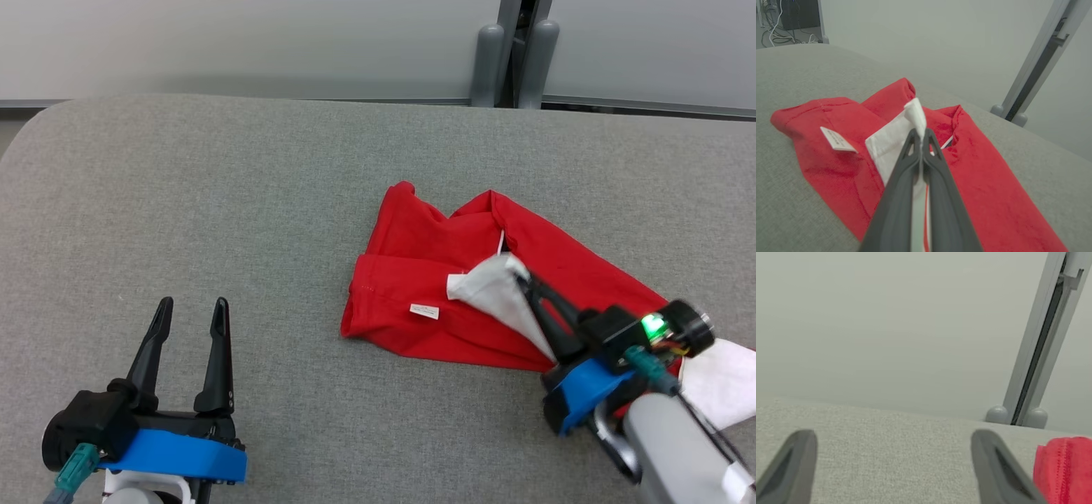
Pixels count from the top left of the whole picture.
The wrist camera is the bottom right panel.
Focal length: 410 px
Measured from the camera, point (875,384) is 757 mm away.
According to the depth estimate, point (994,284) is 705 mm from the camera.
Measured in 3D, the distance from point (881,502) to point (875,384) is 482 mm.
